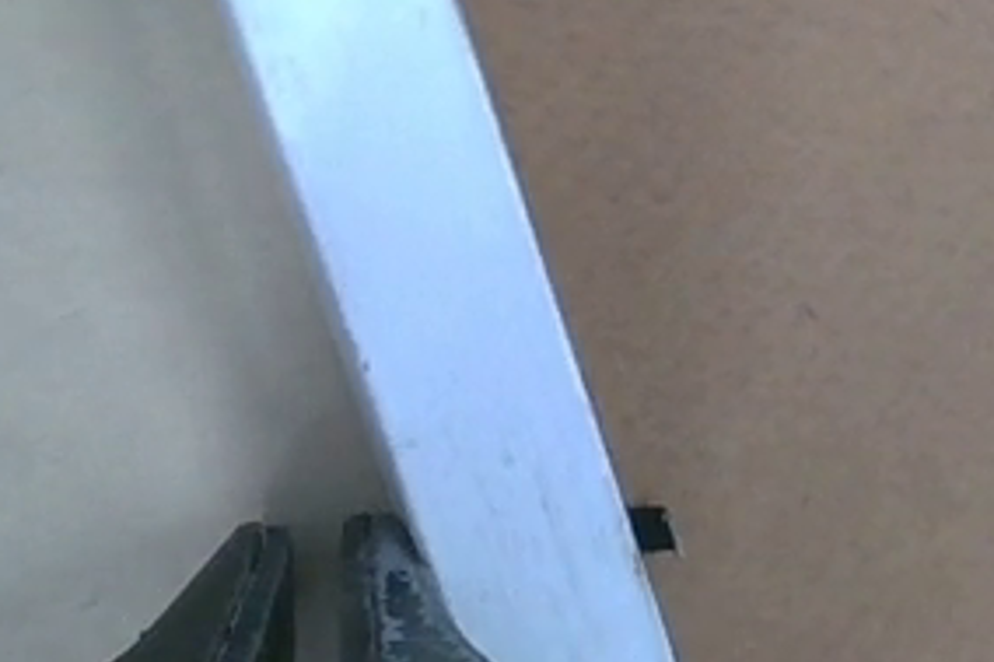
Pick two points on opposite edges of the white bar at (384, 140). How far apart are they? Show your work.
Physical size ~ 2.0 cm
Endpoints: (291, 173), (489, 104)
Size in the image = sqrt((489 - 291)**2 + (173 - 104)**2) = 210 px
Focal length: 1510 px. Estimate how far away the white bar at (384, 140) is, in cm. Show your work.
Depth = focal length * physical size / size in the image = 1510 * 2.0 / 210 = 14.4 cm
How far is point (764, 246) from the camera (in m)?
0.152
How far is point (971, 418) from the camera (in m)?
0.157
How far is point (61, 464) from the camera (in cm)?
14.7
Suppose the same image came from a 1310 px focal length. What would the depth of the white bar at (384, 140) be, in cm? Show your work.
Depth = focal length * physical size / size in the image = 1310 * 2.0 / 210 = 12.5 cm
